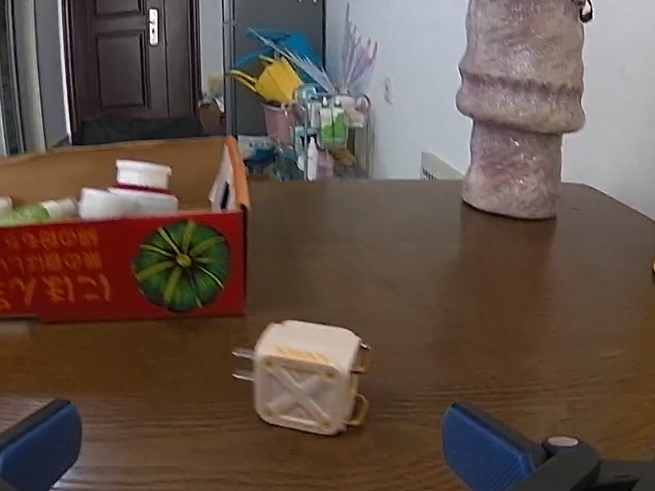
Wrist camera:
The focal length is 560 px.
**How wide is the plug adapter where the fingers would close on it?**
Approx. 5.2 cm

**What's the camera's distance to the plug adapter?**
Approx. 24.0 cm

